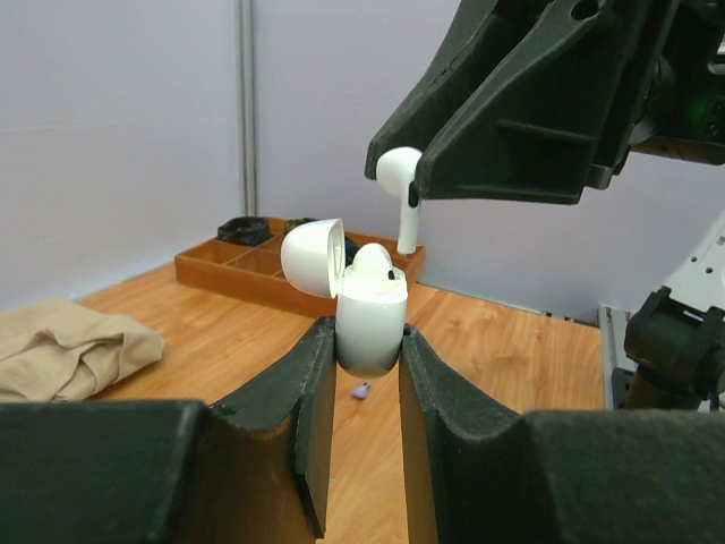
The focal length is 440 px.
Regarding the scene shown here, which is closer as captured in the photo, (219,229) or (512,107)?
(512,107)

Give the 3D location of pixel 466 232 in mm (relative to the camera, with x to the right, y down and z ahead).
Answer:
(178, -80, 818)

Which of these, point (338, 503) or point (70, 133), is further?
point (70, 133)

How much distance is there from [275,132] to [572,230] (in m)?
0.60

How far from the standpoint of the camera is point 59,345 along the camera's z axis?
1.506 ft

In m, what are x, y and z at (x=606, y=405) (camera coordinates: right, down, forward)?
(0.277, 0.151, 0.513)

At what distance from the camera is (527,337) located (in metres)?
0.65

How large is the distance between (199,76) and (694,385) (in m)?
0.85

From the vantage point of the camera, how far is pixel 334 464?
405 millimetres

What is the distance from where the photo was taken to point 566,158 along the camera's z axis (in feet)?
0.54

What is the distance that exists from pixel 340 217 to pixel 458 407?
0.85 meters

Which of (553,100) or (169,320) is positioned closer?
(553,100)

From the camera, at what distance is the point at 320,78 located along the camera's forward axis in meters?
0.83

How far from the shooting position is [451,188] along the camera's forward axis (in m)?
0.13

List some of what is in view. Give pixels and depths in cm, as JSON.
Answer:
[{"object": "charging case", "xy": [372, 323], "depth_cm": 12.1}, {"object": "seated white earbud", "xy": [374, 263], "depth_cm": 13.3}]

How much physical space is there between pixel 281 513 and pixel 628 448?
0.05m

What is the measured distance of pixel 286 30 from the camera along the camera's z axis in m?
0.83

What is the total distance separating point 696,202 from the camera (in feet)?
2.17
